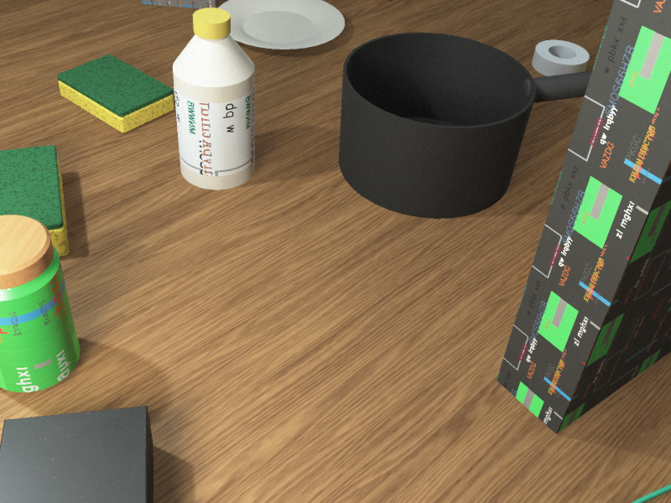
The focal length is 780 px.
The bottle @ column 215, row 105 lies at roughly 64.5 cm from the camera.
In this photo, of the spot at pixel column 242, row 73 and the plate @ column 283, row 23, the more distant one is the plate @ column 283, row 23.
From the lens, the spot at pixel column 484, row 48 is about 74.3 cm away.
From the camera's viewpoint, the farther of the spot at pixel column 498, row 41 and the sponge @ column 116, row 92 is the spot at pixel column 498, row 41.
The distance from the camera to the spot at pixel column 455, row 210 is 68.8 cm.
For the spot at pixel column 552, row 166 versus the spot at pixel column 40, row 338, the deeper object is the spot at pixel column 552, row 166.
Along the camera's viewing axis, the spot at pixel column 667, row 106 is 36.9 cm out.
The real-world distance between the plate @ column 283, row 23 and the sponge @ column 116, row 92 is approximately 27.0 cm.
